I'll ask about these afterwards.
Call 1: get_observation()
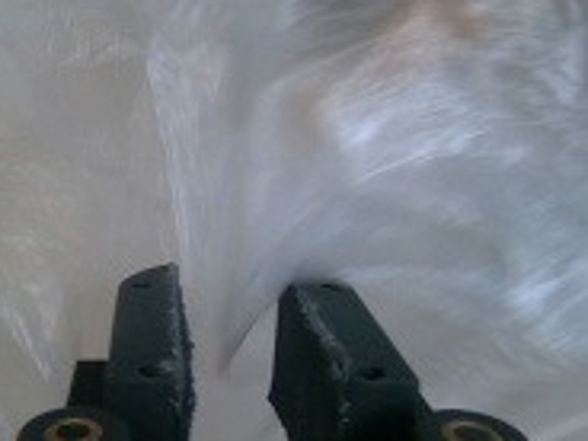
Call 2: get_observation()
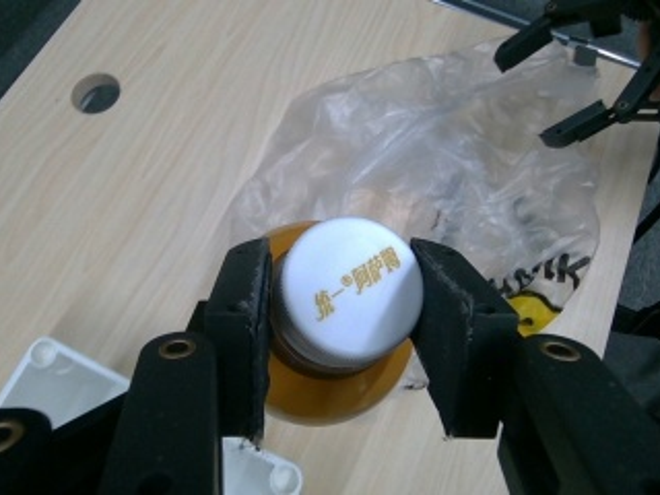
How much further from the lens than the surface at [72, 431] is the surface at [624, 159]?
Something like 0.37 m.

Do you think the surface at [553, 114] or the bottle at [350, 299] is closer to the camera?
That's the bottle at [350, 299].

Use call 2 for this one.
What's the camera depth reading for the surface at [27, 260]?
0.37 m or so.

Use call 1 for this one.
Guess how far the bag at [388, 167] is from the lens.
Depth: 0.16 m.

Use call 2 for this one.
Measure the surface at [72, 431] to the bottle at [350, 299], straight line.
Best guess: 0.05 m.

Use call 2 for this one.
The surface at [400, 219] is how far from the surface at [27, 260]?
I get 0.33 m.

